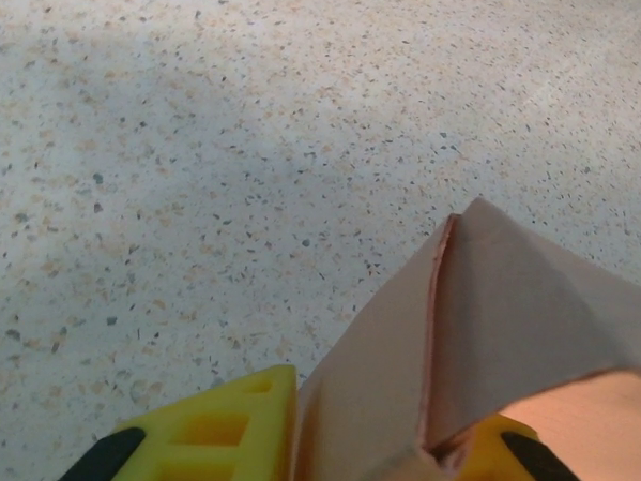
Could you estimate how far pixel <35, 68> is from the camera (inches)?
6.1 inches
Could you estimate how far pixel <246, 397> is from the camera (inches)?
2.9 inches
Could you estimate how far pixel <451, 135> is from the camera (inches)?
9.0 inches
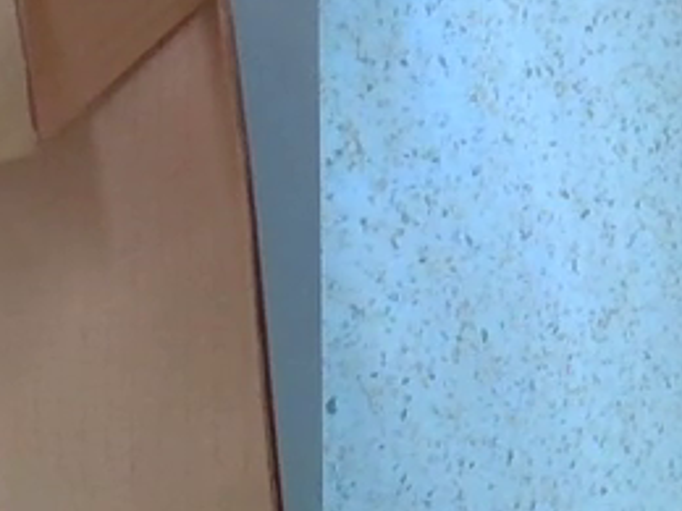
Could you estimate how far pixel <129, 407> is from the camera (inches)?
5.1 inches
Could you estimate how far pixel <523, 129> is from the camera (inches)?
13.1 inches
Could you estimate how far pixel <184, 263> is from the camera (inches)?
4.9 inches
